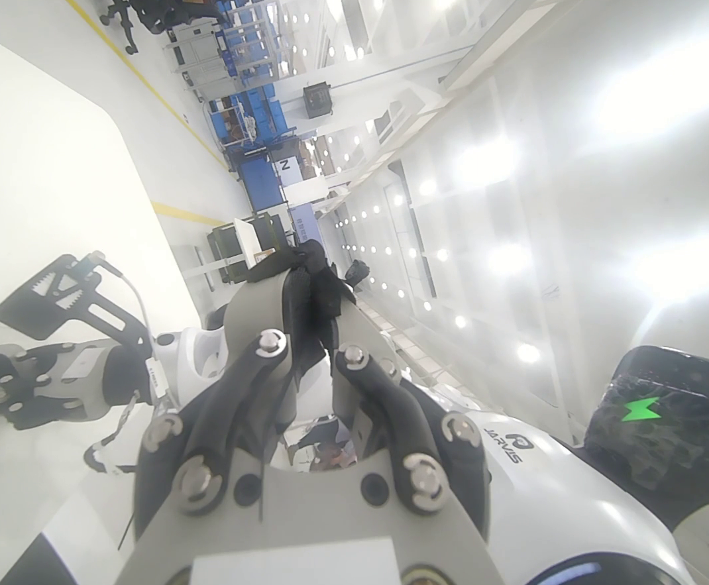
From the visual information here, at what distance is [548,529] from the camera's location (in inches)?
15.72

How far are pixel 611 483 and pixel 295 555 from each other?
0.598 m

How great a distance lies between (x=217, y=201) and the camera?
3921mm

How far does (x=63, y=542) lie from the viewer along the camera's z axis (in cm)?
56.9

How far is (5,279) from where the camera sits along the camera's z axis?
290 mm

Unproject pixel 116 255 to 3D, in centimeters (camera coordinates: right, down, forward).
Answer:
(-45.3, -7.1, 50.4)

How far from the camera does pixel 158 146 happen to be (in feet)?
8.218

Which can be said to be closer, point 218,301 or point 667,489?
point 667,489

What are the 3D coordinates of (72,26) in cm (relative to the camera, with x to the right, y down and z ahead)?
(-189.0, -178.3, 166.8)

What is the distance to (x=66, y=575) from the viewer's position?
0.542m

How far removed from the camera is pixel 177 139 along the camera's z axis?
3079 mm

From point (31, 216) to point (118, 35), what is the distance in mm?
3413

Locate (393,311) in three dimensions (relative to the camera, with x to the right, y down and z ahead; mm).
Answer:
(875, 439, 7418)

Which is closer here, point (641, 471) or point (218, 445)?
point (218, 445)

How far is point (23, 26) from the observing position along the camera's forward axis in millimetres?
1253

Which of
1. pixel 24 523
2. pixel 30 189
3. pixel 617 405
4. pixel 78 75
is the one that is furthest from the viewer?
pixel 78 75

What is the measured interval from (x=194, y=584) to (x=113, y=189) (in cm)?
74.7

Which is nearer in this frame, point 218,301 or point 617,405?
point 617,405

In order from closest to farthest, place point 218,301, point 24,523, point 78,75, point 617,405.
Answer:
point 24,523 < point 617,405 < point 78,75 < point 218,301

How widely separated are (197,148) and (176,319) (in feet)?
13.578

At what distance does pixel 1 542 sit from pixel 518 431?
2.057 feet

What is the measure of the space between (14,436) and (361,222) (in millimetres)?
7036

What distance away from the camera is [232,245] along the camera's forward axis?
3149 millimetres
